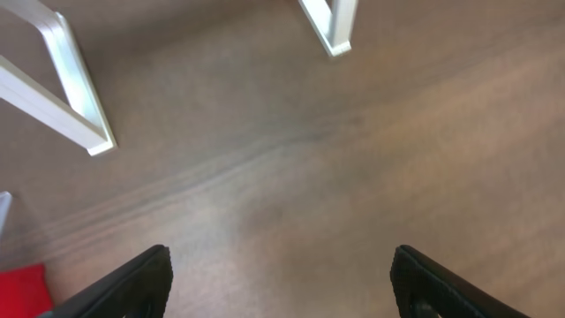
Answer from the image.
Input: the tip box near x=19, y=287 further from lens than the spot at x=431, y=118
Output: Nope
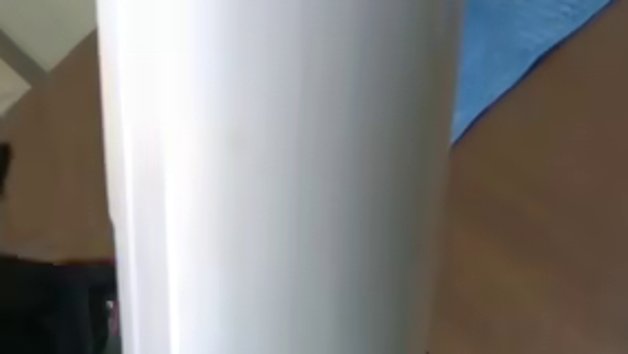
Input: the spot at x=520, y=310 further from lens than the spot at x=178, y=248
Output: Yep
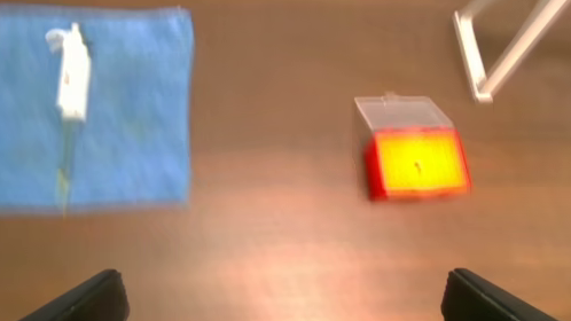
Input: the pipette near x=70, y=63 further from lens than the spot at x=380, y=63
Output: Nope
